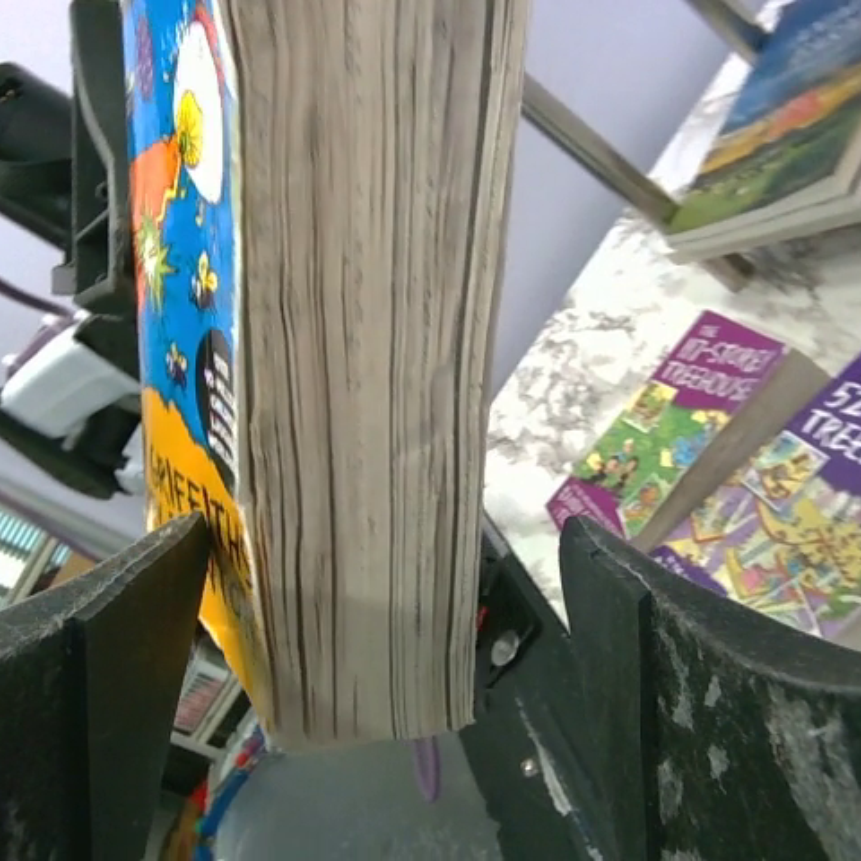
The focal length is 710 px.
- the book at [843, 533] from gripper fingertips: 11.2 in
